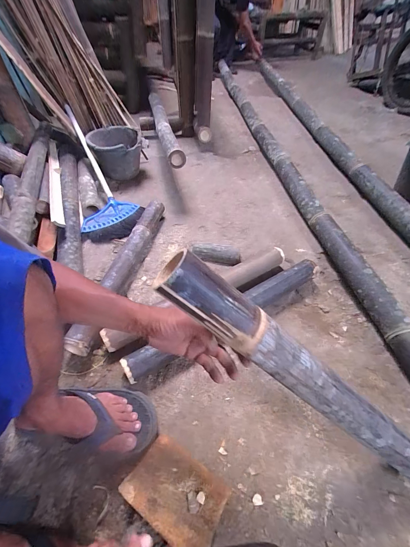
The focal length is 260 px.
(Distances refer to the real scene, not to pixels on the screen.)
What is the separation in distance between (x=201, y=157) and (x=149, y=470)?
141.6 centimetres

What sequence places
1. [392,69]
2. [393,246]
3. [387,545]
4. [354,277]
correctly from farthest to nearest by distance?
1. [392,69]
2. [393,246]
3. [354,277]
4. [387,545]

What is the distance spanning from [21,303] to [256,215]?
97.4 centimetres

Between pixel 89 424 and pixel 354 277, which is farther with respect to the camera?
pixel 354 277

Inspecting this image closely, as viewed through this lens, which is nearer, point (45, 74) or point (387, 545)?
point (387, 545)

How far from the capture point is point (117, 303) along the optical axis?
397mm

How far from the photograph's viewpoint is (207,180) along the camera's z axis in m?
1.26

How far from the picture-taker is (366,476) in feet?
1.64

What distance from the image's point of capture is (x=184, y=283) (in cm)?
28.4

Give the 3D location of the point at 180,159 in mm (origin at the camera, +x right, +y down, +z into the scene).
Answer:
(-91, -418, 950)

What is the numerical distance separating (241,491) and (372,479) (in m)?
0.26

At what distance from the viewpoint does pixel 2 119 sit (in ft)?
3.53

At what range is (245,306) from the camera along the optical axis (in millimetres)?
318

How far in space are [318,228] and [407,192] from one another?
0.51 m

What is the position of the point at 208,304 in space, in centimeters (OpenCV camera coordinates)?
(0.4, 3.5, 29.5)

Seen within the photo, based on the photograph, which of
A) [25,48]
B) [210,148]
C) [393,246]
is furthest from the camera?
[210,148]

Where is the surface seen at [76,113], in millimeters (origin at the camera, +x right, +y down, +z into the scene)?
(-580, -722, 1163)

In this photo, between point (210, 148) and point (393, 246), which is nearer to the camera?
point (393, 246)

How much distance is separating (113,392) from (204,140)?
1359mm

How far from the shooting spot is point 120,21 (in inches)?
56.64

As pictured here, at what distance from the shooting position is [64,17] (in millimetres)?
972

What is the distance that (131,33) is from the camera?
1403 mm

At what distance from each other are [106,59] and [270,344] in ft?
6.77
